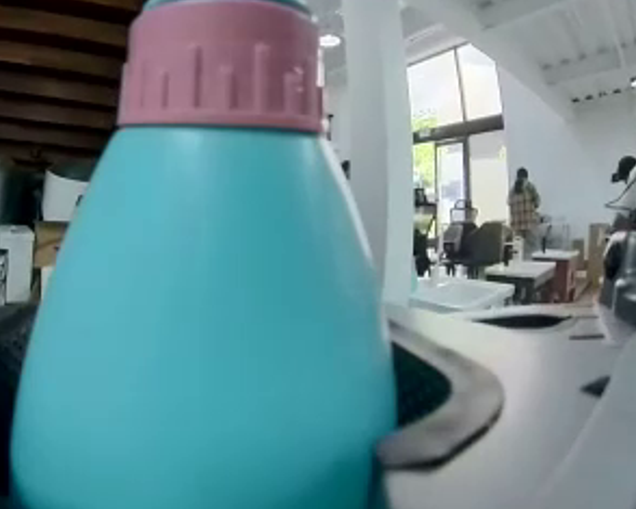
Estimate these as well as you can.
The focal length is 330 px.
Find how much deeper point x=22, y=193 is than point x=33, y=286 in this image. Roughly is fine. Write numbers in words.
forty centimetres
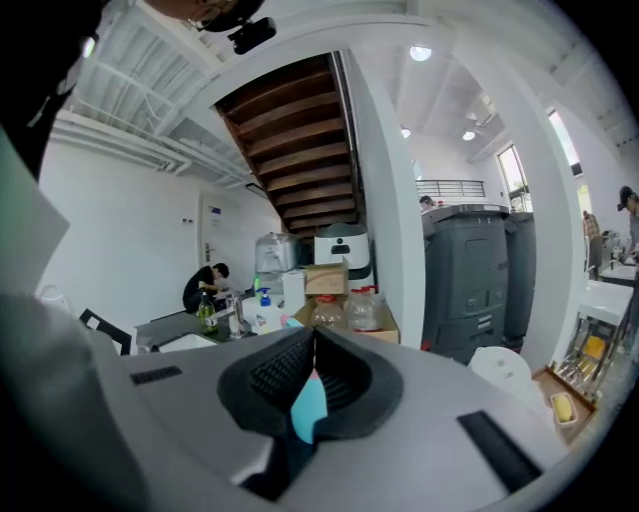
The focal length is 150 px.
Find how much deeper point x=340, y=143 is than point x=391, y=295 in this image. Roughly is fine. Write numbers in words.
sixty-eight centimetres
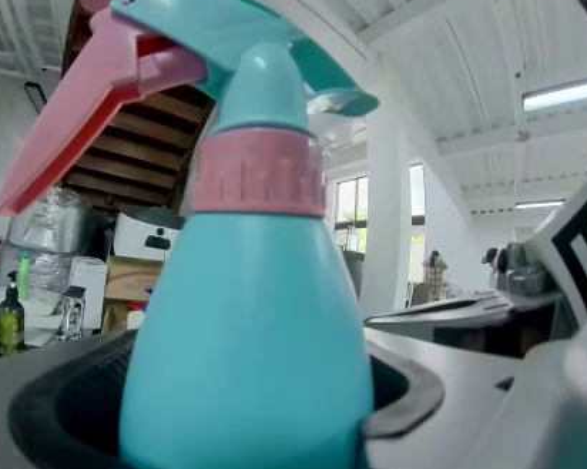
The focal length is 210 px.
Find how much deeper point x=379, y=178 is than point x=56, y=292 in this image. Roughly is fine. Write numbers in words.
seventy-three centimetres
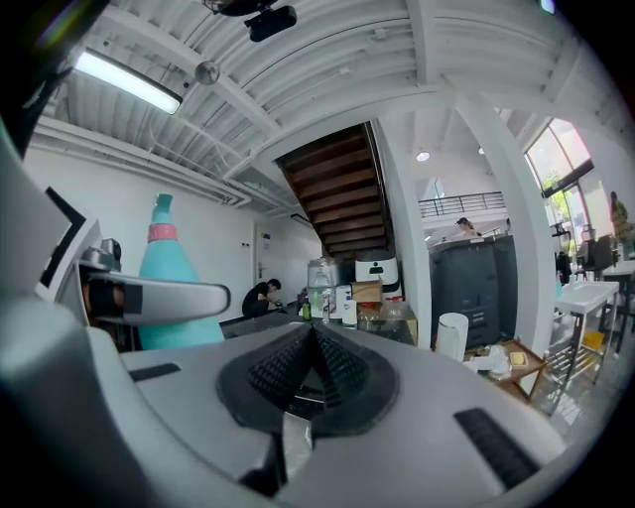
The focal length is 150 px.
Find how much deeper point x=229, y=204 is than point x=245, y=123 in this image. Roughly is fine. Write numbers in words.
one hundred twenty-seven centimetres
